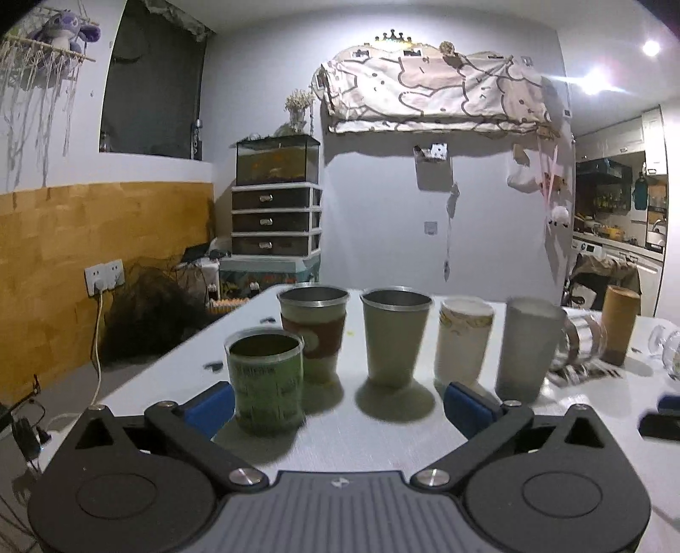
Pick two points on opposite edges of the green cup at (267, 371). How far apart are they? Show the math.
Physical size ≈ 11.0 cm
Edge pixels: (261, 324), (277, 434)
Size in pixels = √((277 − 261)² + (434 − 324)²) = 111 px
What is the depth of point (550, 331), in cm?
28.4
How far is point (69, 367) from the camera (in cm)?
69.0
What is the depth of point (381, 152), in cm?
119.0
